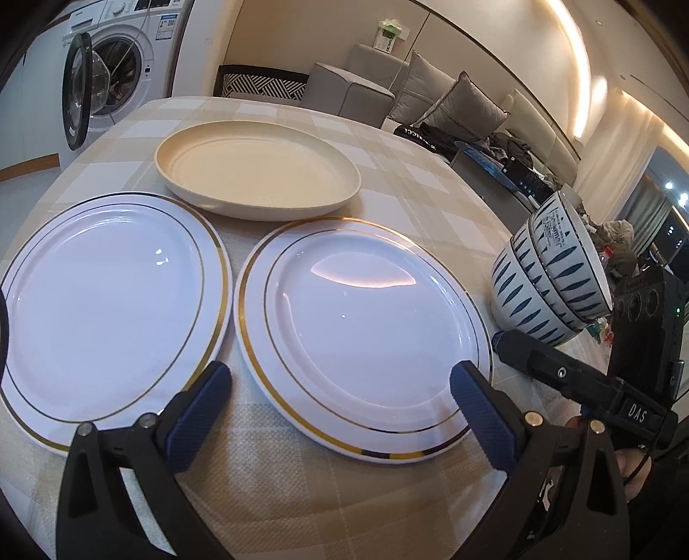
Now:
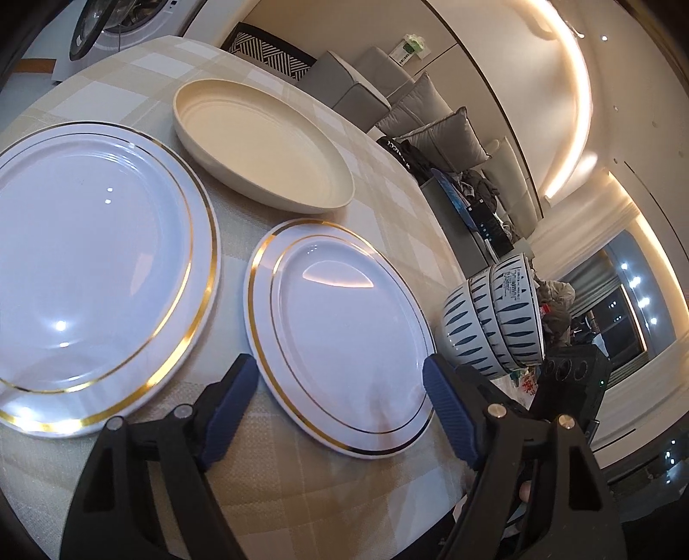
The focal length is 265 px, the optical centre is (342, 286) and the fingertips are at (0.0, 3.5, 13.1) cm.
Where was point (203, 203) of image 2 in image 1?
[211, 238]
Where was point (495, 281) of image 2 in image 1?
[536, 232]
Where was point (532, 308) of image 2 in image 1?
[582, 252]
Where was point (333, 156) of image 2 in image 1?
[335, 156]
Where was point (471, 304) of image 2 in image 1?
[518, 264]
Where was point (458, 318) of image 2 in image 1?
[508, 283]
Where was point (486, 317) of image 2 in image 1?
[536, 274]
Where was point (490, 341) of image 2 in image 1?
[547, 301]
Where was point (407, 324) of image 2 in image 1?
[446, 304]
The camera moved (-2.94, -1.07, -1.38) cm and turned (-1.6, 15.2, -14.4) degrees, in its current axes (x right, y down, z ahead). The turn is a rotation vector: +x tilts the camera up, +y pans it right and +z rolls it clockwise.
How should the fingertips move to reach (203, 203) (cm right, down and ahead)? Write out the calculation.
Match in image 1: (211, 238)
Lens distortion: noticeable, but triangulation still works here
Corrected for the turn = (211, 238) rotated by (1.6, -15.2, 14.4) degrees = (129, 173)
Shift in x = 129 - 203 = -74 px
Pixels from centre = 129 - 342 = -213 px
Depth = (focal length * move right - pixels from centre * move ahead) / shift = (265 * (-2.94) - (-213) * (-1.38)) / (-74) = (-779.1 - 293.94) / (-74) = -1073.04 / (-74) = 14.5 cm
Right of the camera ≈ -8.7 cm
Down from the camera ≈ -5.2 cm
Offset = (right, down, depth) - fingertips = (-8.7, -5.2, 14.5) - (0.0, 3.5, 13.1) = (-8.7, -8.7, 1.4) cm
Would the fingertips close on that exact spot? no
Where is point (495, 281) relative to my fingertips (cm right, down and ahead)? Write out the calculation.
Match in image 1: (536, 232)
Lens distortion: too large to triangulate
Estimated depth ≈ 21.5 cm
Right of the camera ≈ 14.1 cm
Down from the camera ≈ -0.5 cm
Offset = (right, down, depth) - fingertips = (14.1, -0.5, 21.5) - (0.0, 3.5, 13.1) = (14.1, -4.0, 8.4) cm
Would the fingertips close on that exact spot? no
